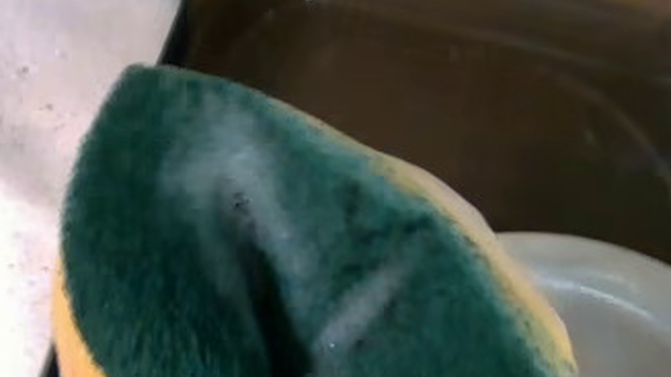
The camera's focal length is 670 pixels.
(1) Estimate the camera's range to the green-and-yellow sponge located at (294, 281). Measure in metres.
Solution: 0.080m
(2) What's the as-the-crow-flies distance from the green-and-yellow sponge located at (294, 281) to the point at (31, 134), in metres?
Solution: 0.160m
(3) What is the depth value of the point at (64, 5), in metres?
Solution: 0.219m
